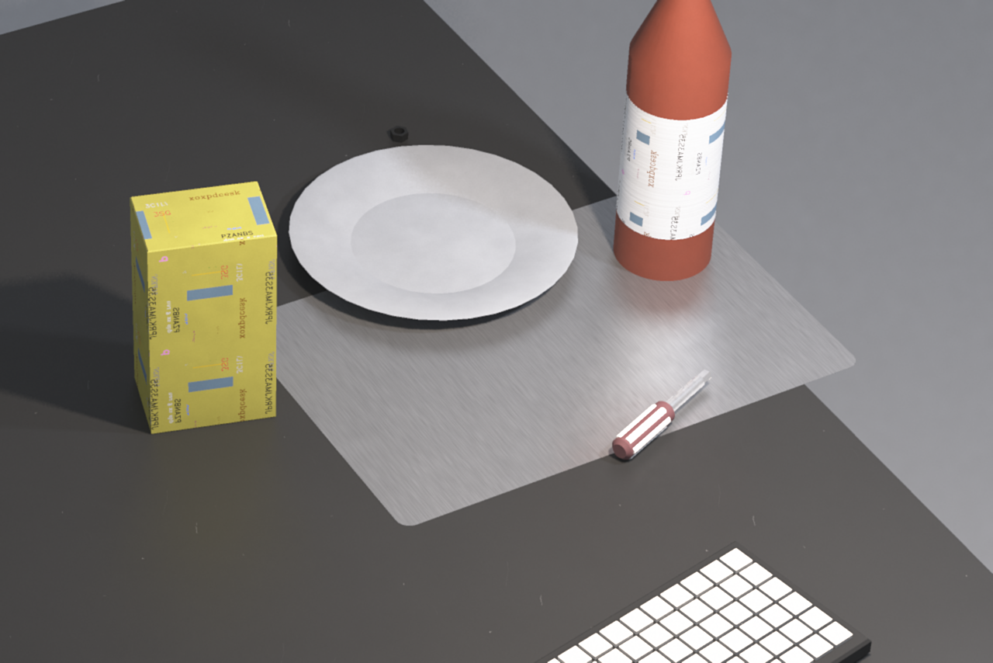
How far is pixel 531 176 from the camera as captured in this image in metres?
2.803

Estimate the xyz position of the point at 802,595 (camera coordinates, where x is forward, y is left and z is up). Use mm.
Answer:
(2444, -209, -180)

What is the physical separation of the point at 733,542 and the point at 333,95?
616 mm

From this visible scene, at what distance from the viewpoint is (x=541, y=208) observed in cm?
277.7

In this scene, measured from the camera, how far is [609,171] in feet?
12.838

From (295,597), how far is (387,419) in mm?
199

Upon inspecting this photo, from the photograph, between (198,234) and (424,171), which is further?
(424,171)

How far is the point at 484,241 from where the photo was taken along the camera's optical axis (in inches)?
108.44

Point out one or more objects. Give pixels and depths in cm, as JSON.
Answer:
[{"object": "plate", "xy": [433, 232], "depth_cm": 276.1}, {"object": "nut", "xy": [399, 133], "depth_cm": 286.6}]

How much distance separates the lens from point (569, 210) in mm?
2771

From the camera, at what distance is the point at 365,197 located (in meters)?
2.786

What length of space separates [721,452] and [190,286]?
15.85 inches

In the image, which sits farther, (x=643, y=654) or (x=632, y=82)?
(x=632, y=82)

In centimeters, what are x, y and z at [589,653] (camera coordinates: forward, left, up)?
(238.8, -6.2, -21.4)

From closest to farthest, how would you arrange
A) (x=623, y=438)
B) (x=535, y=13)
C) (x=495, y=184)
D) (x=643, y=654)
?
(x=643, y=654)
(x=623, y=438)
(x=495, y=184)
(x=535, y=13)

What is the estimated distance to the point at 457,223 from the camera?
2771 millimetres

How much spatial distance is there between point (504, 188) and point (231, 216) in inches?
14.03

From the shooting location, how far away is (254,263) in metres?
2.495
